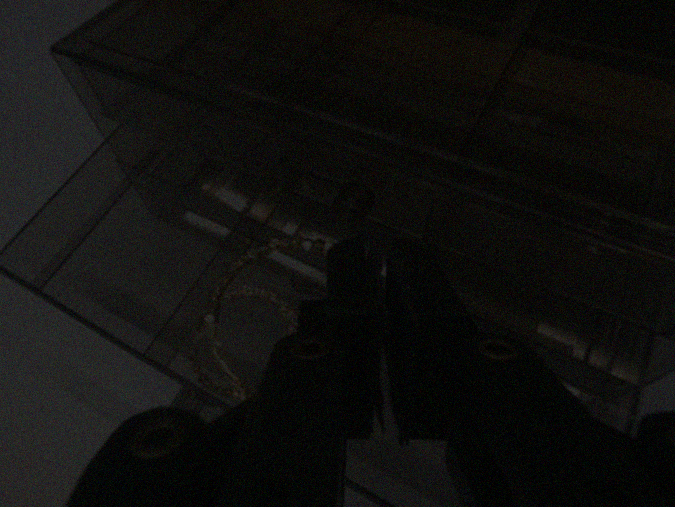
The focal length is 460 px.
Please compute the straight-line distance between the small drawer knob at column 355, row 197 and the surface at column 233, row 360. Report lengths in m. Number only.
0.109
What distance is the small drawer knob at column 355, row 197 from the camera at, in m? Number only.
0.142
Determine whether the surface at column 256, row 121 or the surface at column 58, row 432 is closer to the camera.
surface at column 256, row 121
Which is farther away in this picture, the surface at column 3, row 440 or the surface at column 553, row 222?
surface at column 3, row 440
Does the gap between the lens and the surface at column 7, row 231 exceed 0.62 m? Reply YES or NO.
NO
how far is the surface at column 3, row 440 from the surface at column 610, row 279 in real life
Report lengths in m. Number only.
0.242
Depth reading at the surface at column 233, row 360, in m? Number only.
0.210
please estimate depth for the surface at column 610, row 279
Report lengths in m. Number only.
0.124
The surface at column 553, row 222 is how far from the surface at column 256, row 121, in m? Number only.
0.092
